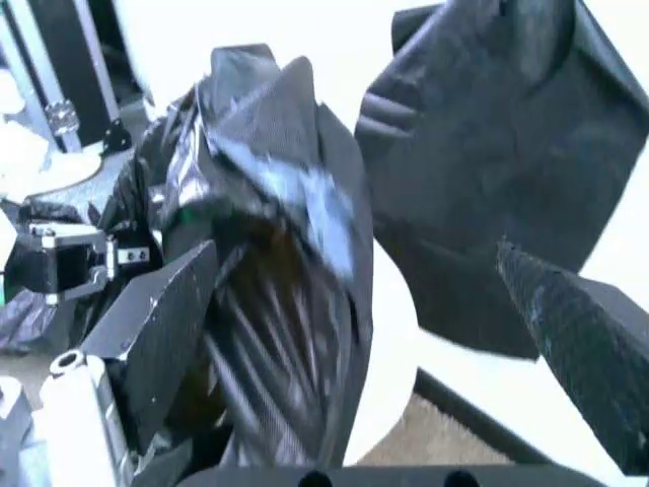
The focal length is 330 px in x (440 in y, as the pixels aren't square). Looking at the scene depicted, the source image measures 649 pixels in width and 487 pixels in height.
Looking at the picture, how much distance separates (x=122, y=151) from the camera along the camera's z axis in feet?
4.08

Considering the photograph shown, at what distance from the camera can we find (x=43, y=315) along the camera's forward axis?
0.62 meters

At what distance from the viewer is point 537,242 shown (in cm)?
34.2

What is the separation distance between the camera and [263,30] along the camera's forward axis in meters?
0.49
